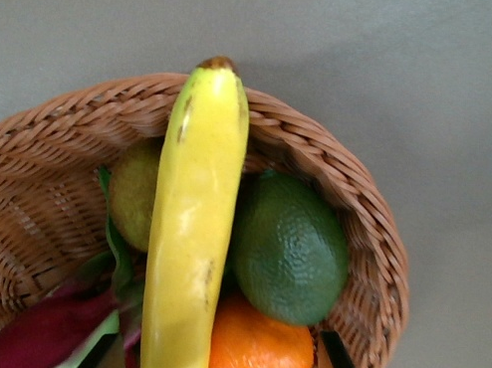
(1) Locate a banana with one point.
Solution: column 189, row 252
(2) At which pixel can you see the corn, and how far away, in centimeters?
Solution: I don't see any corn in this image.
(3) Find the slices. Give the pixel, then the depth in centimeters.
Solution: I don't see any slices in this image.
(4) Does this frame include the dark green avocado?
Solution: yes
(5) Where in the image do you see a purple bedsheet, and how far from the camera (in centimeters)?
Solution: I can't tell, because I don't see any purple bedsheet.
